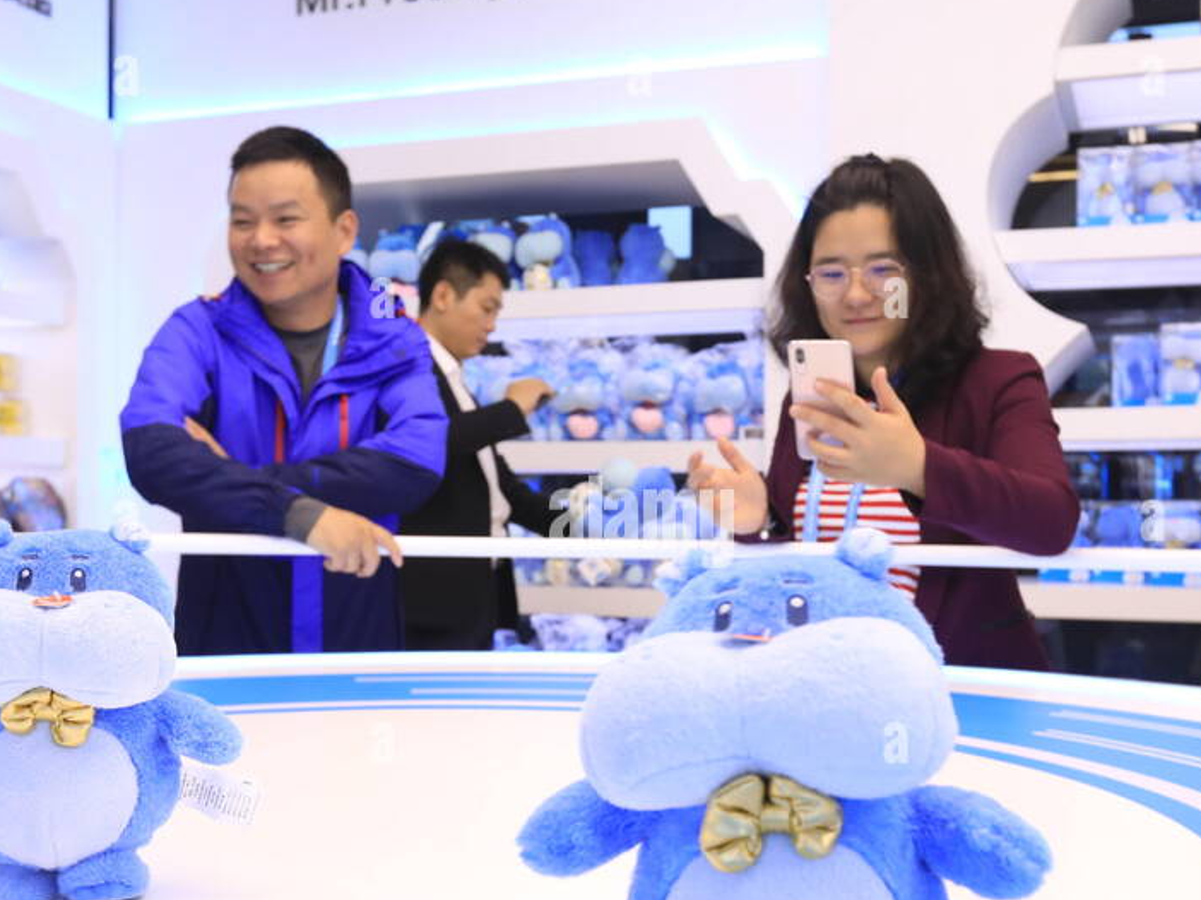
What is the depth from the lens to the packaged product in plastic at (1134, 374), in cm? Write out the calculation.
Edge pixels: (1134, 331), (1134, 407)
True size across the view: about 20.3 cm
Apparent size = 407 - 331 = 76 px
Focal length: about 1600 px
Distance = focal length * true size / apparent size = 1600 * 20.3 / 76 = 427.4 cm
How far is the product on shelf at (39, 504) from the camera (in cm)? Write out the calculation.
Edge pixels: (6, 504), (66, 504)
True size across the view: about 20.5 cm
Apparent size = 66 - 6 = 60 px
Distance = focal length * true size / apparent size = 1600 * 20.5 / 60 = 546.7 cm
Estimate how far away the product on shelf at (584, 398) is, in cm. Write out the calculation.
Edge pixels: (584, 344), (584, 441)
True size across the view: about 29.3 cm
Apparent size = 441 - 344 = 97 px
Distance = focal length * true size / apparent size = 1600 * 29.3 / 97 = 483.3 cm
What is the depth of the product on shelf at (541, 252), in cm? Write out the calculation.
Edge pixels: (544, 215), (544, 290)
True size across the view: about 23.0 cm
Apparent size = 290 - 215 = 75 px
Distance = focal length * true size / apparent size = 1600 * 23.0 / 75 = 490.7 cm
